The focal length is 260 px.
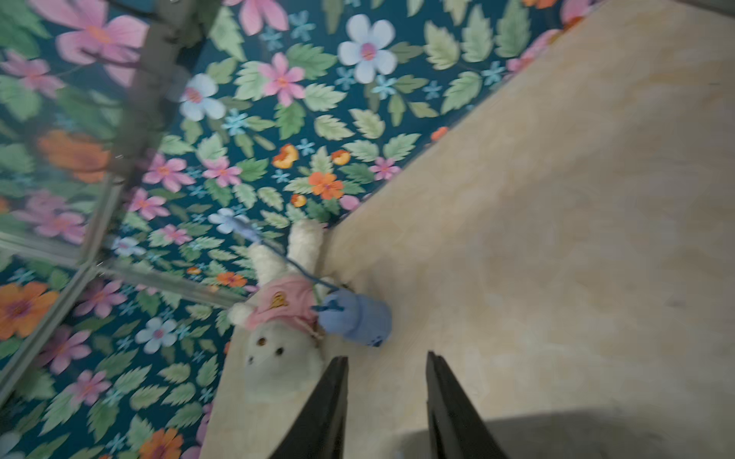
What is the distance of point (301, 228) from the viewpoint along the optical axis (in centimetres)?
53.1

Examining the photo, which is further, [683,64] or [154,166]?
[154,166]

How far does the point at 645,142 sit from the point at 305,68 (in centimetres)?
43.4

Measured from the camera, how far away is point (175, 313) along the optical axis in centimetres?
75.4

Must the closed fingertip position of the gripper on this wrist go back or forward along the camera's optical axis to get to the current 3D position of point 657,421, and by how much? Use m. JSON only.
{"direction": "forward", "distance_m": 0.079}

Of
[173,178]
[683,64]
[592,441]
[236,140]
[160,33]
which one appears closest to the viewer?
[592,441]

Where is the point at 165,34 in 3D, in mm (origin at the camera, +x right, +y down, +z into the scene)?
(-288, -238, 346)

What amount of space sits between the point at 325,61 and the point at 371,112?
10.6 cm

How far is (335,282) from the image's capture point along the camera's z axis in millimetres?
518

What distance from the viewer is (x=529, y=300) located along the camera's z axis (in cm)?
26.1

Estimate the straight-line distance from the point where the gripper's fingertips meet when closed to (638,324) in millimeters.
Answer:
227

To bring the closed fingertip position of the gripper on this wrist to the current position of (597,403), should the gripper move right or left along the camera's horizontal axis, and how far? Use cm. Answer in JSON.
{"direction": "right", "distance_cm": 16.7}

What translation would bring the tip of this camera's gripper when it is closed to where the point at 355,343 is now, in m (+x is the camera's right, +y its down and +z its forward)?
(-0.037, 0.127, 0.313)

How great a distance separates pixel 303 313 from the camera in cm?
47.5

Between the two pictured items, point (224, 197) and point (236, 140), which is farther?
point (224, 197)

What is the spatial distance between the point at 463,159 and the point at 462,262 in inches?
6.42

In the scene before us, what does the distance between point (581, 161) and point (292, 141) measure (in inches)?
17.64

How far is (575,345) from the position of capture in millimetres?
221

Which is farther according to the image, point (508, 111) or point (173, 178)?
point (173, 178)

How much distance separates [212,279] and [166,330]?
16.3 centimetres

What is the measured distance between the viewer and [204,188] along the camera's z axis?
1.812 ft

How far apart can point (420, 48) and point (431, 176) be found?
0.187 meters

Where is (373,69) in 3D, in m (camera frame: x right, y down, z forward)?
(-0.009, -0.233, 0.416)

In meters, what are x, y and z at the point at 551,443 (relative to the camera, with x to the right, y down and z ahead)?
(0.137, 0.165, 0.206)

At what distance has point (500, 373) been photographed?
0.825ft

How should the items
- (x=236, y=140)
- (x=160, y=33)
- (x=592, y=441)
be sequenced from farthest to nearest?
1. (x=236, y=140)
2. (x=160, y=33)
3. (x=592, y=441)

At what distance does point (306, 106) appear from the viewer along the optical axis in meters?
0.448
